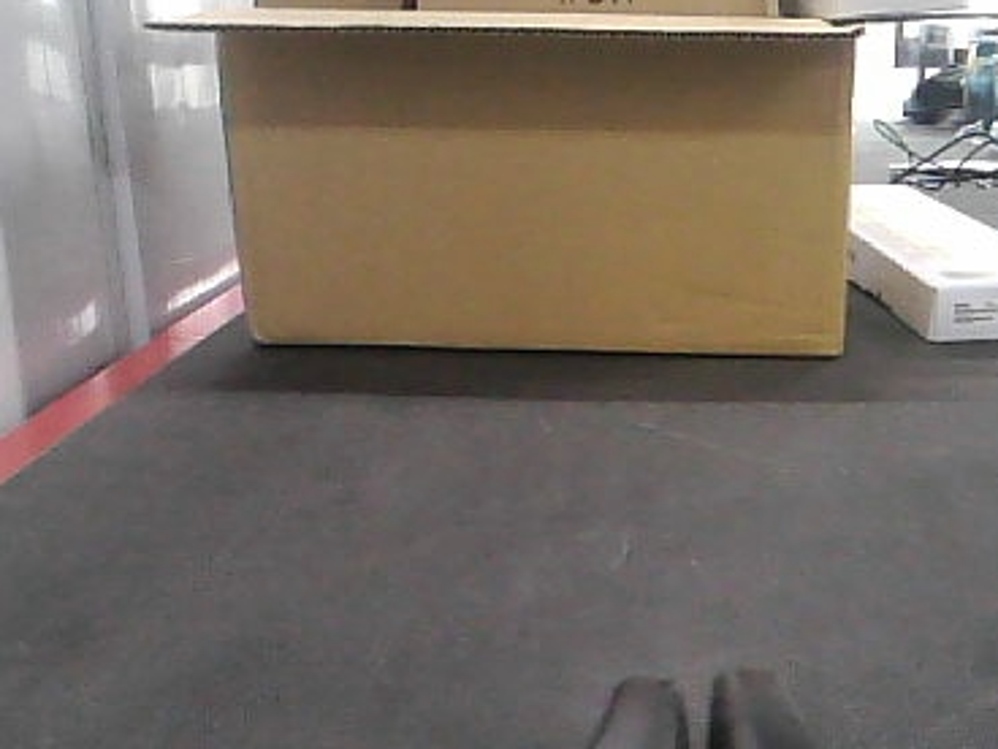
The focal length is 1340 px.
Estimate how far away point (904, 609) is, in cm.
58.9
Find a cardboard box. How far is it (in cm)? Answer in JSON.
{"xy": [606, 183], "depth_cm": 95.2}
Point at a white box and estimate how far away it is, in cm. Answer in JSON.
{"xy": [955, 278], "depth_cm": 107.1}
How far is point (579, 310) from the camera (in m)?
0.987
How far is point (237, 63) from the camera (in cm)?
92.5
